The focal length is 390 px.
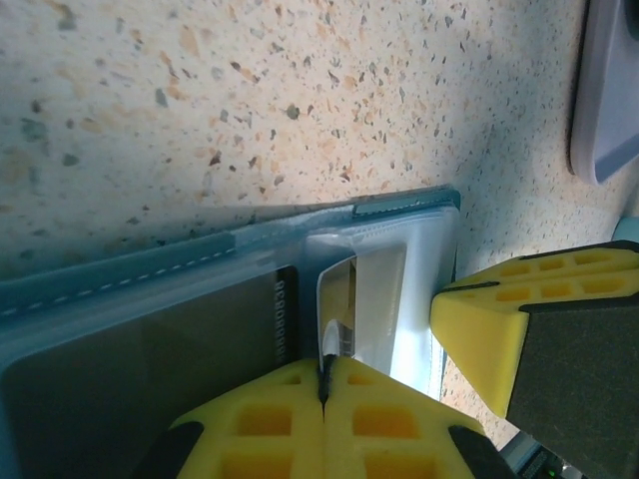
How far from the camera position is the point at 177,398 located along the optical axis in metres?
0.081

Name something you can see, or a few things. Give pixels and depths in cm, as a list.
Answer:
- grey credit card (338, 304): 11.0 cm

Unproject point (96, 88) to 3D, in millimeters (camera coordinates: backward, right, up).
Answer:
(-64, -37, 25)

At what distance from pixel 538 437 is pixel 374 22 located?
125 millimetres

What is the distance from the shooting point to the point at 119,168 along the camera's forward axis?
0.225 feet

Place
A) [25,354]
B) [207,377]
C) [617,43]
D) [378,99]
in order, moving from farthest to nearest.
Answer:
[617,43]
[378,99]
[207,377]
[25,354]

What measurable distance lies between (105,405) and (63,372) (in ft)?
0.034

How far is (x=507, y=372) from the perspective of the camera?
11.1 centimetres

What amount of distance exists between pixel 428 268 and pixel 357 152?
0.052 m

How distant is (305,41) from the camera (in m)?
0.089

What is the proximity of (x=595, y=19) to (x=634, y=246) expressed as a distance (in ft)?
0.457

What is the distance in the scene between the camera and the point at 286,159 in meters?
0.093

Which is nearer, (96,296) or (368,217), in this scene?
(96,296)

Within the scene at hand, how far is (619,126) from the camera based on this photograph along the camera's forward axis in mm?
290

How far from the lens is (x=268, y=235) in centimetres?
9.3

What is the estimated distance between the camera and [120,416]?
0.239 ft

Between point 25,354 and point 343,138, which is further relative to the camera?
point 343,138

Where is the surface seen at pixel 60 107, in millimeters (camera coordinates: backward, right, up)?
(-61, -41, 21)
